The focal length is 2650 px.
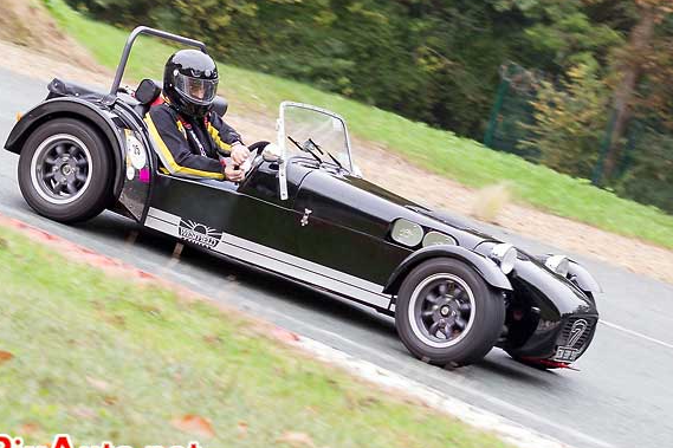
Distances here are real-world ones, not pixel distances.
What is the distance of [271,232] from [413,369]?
2060 millimetres

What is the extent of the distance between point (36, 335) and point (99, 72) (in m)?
32.5

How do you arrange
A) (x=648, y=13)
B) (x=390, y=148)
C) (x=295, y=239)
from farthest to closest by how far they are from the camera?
(x=648, y=13)
(x=390, y=148)
(x=295, y=239)

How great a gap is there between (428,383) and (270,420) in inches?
165

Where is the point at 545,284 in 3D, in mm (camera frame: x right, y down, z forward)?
(1341, 387, 16952)

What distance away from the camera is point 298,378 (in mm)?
12821

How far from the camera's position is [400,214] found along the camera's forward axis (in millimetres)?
17277

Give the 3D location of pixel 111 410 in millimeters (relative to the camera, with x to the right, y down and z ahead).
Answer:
(-872, 725, 10310)

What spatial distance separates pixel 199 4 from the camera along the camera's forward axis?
6389cm

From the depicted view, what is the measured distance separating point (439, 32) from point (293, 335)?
177 ft

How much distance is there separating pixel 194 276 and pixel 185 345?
531cm

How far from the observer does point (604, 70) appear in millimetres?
63001

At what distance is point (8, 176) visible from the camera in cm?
2168

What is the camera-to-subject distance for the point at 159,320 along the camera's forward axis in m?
13.3

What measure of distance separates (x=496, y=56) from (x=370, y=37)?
3.89 meters

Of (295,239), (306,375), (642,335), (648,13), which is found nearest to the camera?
(306,375)

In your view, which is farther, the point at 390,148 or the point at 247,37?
the point at 247,37

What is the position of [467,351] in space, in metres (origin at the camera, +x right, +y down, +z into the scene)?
(0.79, 0.77, 16.00)

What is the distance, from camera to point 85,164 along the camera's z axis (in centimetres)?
1855

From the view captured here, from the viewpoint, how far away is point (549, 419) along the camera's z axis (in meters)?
15.8

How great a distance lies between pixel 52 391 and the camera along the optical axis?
10.3 meters

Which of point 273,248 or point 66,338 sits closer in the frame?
point 66,338

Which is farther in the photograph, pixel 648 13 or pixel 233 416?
pixel 648 13
